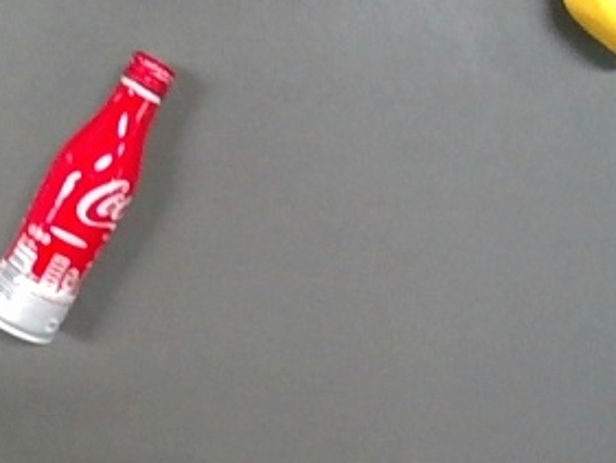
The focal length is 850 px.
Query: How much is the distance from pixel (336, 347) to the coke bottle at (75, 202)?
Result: 197 millimetres.
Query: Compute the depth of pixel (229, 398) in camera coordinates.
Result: 567 millimetres.
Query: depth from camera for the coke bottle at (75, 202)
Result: 504 millimetres.
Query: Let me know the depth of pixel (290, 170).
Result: 559 millimetres.
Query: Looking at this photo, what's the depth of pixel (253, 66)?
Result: 550 millimetres.
